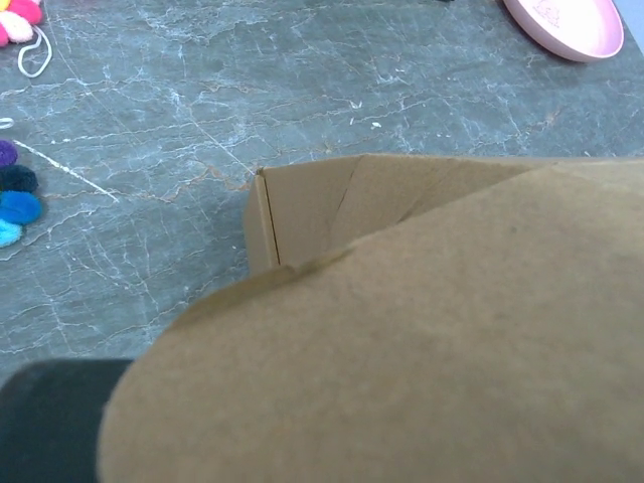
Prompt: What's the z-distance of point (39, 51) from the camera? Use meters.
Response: ~0.255 m.

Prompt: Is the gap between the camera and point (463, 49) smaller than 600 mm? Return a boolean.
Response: True

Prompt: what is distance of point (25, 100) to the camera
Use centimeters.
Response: ~24.1 cm.

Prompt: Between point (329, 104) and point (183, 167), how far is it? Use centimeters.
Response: ~13.4 cm.

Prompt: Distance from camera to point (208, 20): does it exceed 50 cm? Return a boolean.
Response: False

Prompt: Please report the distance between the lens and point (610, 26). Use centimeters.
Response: ~51.6 cm.

